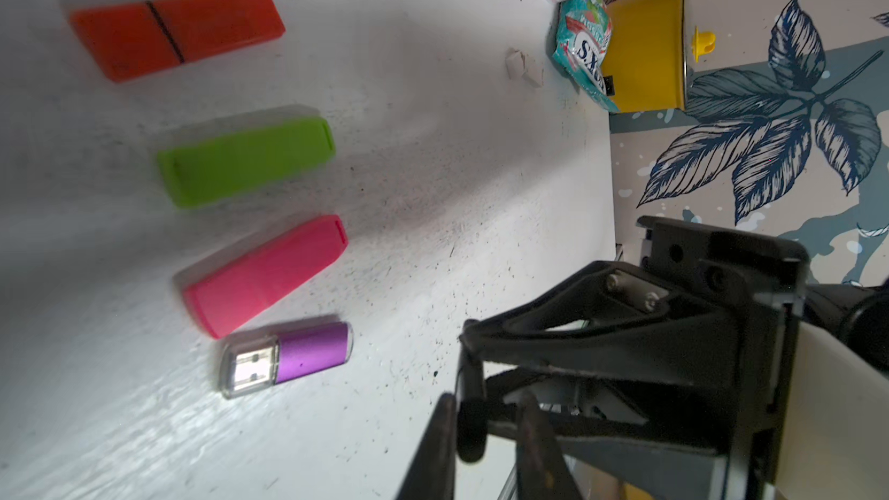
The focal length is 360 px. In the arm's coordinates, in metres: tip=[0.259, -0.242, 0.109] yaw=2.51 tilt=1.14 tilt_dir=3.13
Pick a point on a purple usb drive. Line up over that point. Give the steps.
Purple usb drive: pixel (308, 352)
Spot straight below the gripper: (291, 355)
Error right in the picture ~ 0.008 m
Error up in the picture ~ 0.000 m
Picture right, in the arm's axes = (cos(yaw), sin(yaw)) = (cos(2.51), sin(2.51)) = (-0.807, 0.590)
Picture up, in the arm's axes = (-sin(yaw), cos(yaw)) = (-0.590, -0.807)
Move = error right * picture right + error up * picture up = 0.008 * (-0.807, 0.590) + 0.000 * (-0.590, -0.807) = (-0.006, 0.005) m
Target = tip + move = (0.259, -0.242) + (-0.006, 0.005) = (0.253, -0.237) m
Length of the move = sqrt((-0.006)**2 + 0.005**2) = 0.008 m
Lined up already (within 0.02 m)? 0.008 < 0.02, so yes
